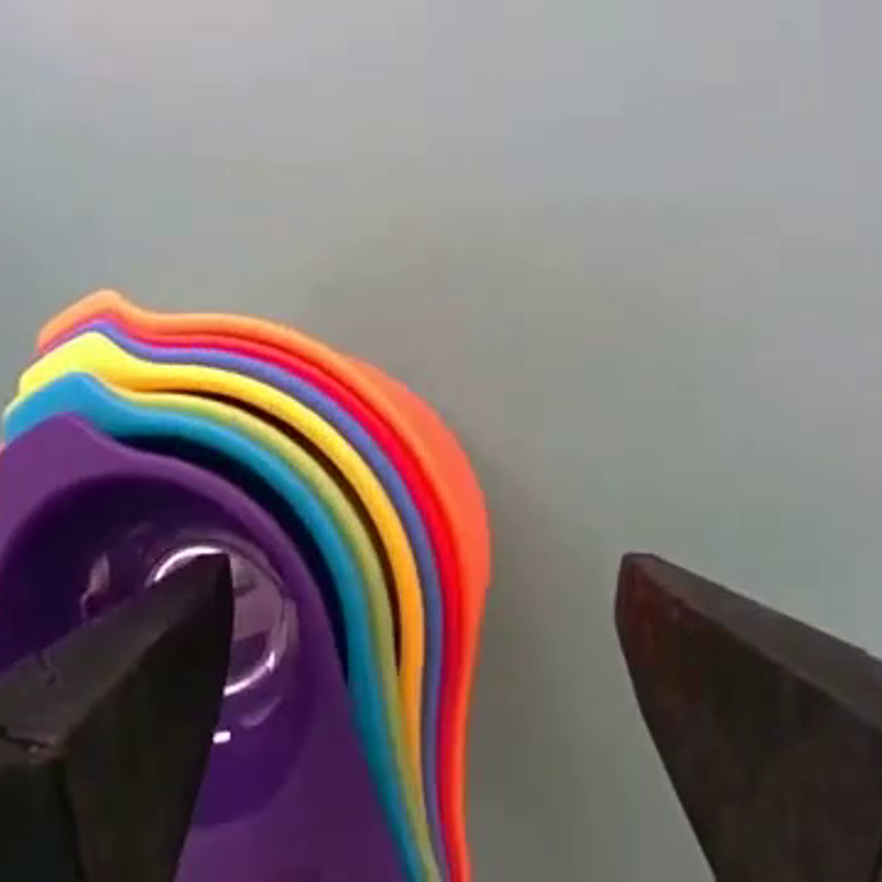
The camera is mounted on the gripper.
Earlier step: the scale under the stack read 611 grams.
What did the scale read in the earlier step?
The scale read 611 grams.
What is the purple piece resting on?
It is resting on a stack of similar pieces in other colours.
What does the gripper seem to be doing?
It seems to be reaching with open jaws to grasp from the colourful nested stack.
Tell me if the tool tip is pointed at the measuring cups located at (280,662) with no more than 50 millimeters of miss.
Yep.
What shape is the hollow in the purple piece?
Rounded, like a shallow bowl
